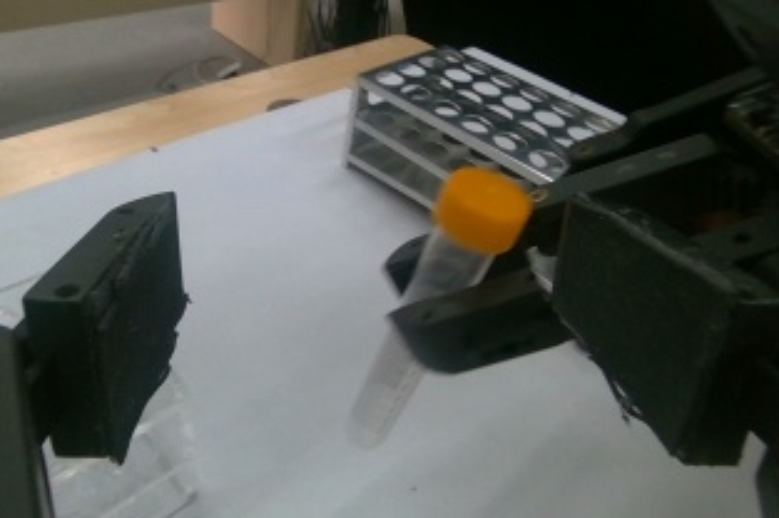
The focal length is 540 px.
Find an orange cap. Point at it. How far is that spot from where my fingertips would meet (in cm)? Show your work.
Where the fingertips would meet: at (361, 228), depth ≈ 11.2 cm
Orange cap: at (484, 207), depth ≈ 12.3 cm
Ahead = object depth − fingertip depth = 12.3 − 11.2 = 1.1 cm
Right of the fingertips ≈ 2.9 cm
Down from the fingertips ≈ -0.5 cm
Distance = √(ahead² + right² + down²) = √(1.1² + 2.9² + (-0.5)²) = 3.1 cm
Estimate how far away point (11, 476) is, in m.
0.049
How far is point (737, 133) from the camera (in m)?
0.131
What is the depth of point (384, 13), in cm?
155.2
